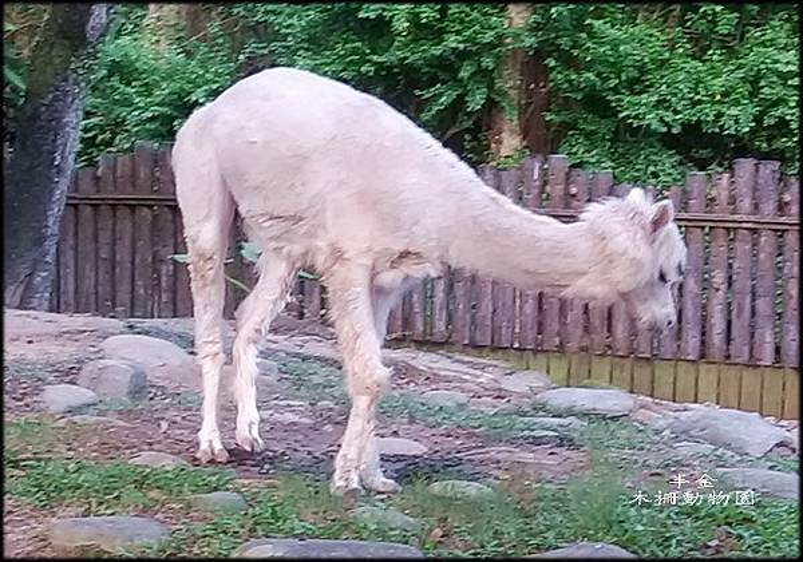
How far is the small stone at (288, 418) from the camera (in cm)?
694.5
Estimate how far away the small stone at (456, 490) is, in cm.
511.3
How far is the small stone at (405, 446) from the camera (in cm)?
629.3
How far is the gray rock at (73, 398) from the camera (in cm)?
672.7
